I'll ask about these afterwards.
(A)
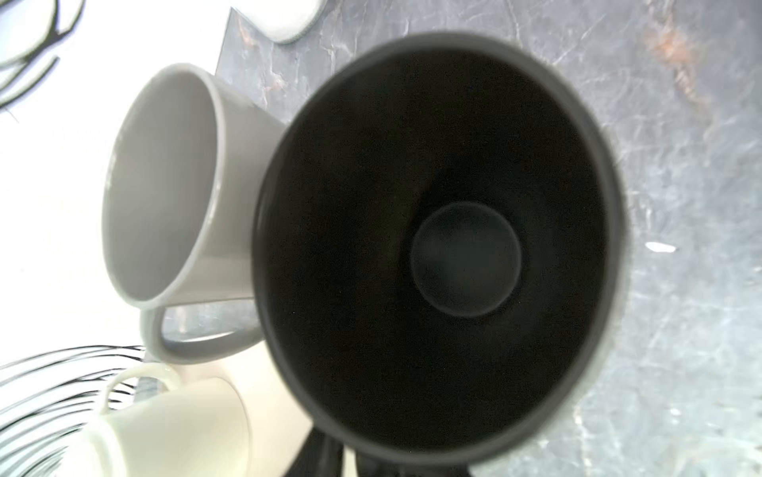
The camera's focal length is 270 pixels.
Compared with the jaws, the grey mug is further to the left in the image.
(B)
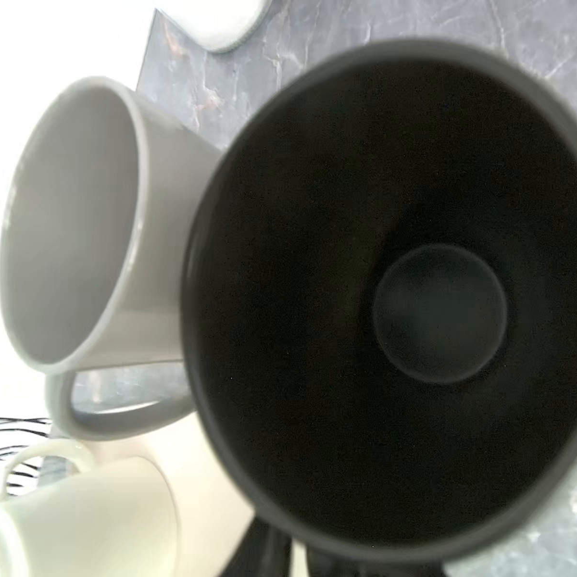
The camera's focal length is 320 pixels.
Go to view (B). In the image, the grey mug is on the left.
